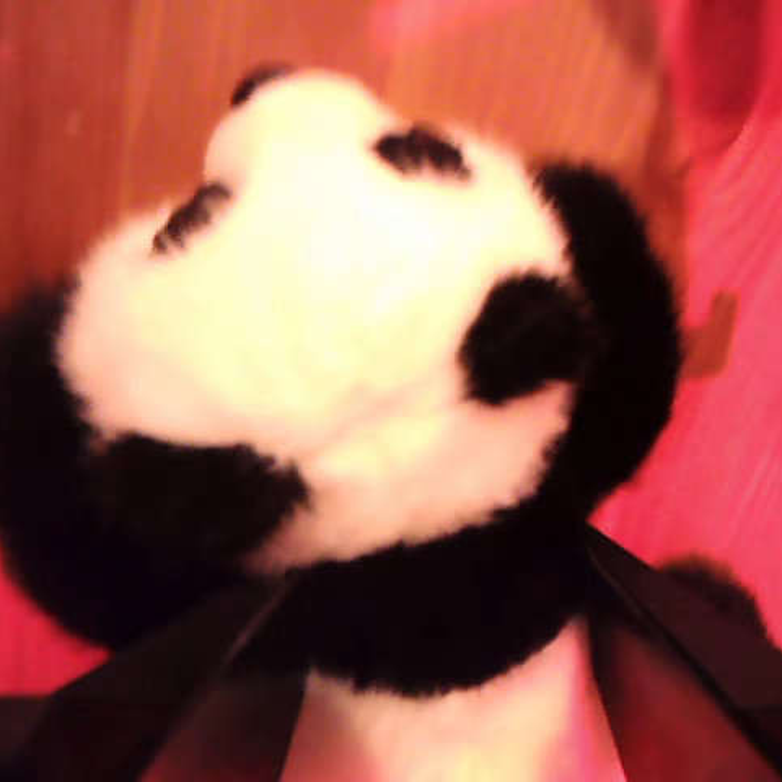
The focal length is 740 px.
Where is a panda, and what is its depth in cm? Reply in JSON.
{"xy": [349, 326], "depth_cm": 9.3}
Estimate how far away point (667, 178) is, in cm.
15.8
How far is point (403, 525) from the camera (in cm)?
10.2
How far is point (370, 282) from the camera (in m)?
0.094
